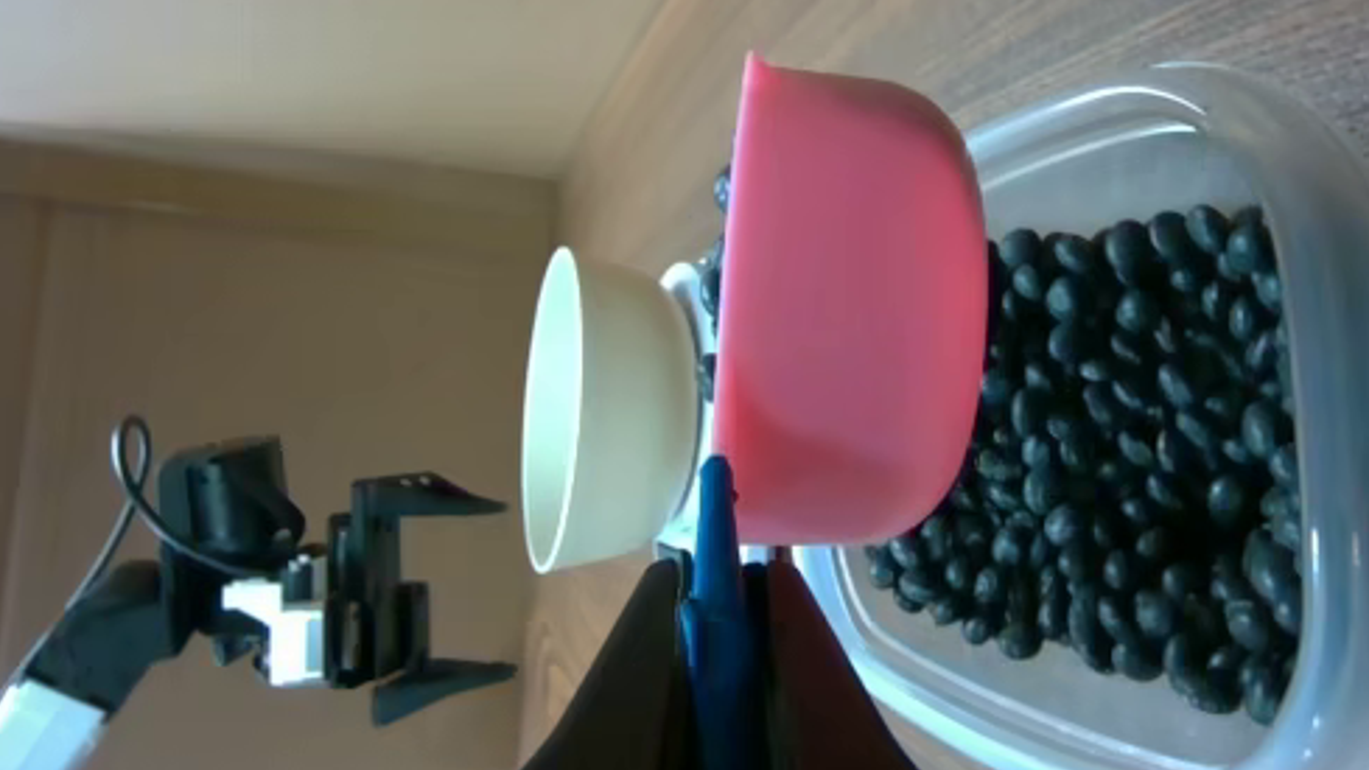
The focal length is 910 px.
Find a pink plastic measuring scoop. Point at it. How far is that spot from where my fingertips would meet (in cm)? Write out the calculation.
Where the fingertips would meet: at (725, 606), depth ≈ 9.5 cm
Pink plastic measuring scoop: at (852, 317), depth ≈ 12.3 cm
Ahead = object depth − fingertip depth = 12.3 − 9.5 = 2.8 cm
Right of the fingertips ≈ 1.7 cm
Down from the fingertips ≈ -2.9 cm
Straight-line distance = √(ahead² + right² + down²) = √(2.8² + 1.7² + (-2.9)²) = 4.4 cm
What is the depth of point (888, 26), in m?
0.376
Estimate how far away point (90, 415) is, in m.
1.060
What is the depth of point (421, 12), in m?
0.785
